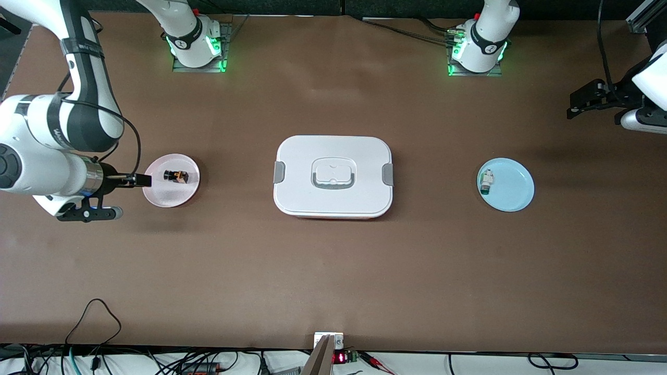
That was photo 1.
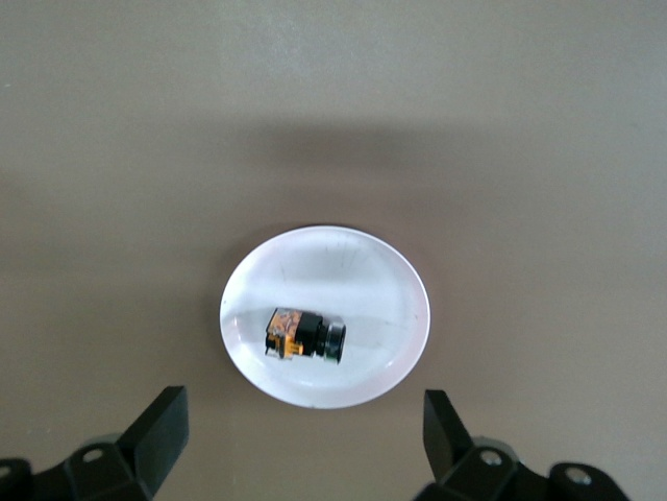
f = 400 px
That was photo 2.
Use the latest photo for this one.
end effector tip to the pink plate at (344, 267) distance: 0.196 metres.
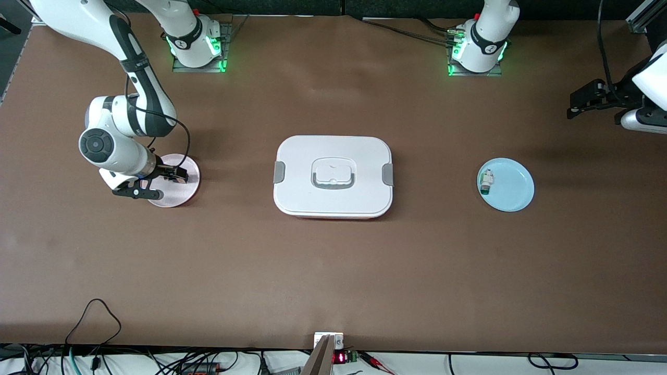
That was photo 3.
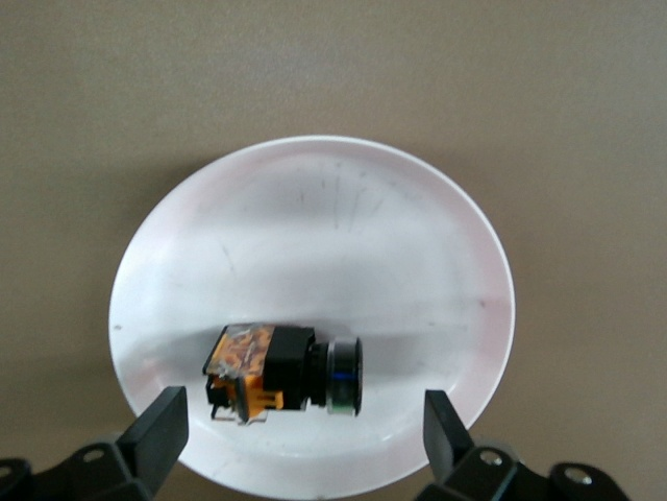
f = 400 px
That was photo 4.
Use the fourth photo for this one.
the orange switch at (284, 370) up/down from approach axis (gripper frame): Up 0.009 metres.
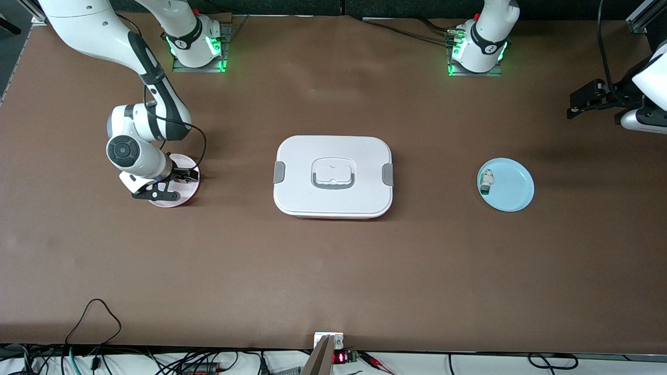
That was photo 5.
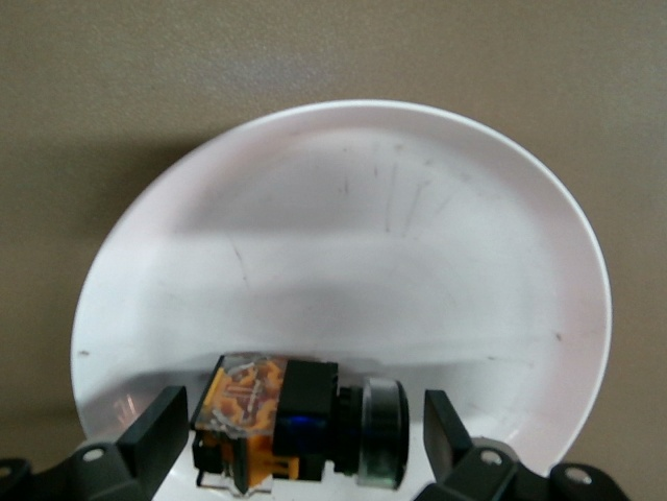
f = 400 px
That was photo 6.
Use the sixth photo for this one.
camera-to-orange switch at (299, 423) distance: 0.122 metres.
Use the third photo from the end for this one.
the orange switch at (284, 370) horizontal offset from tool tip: Left 0.011 metres.
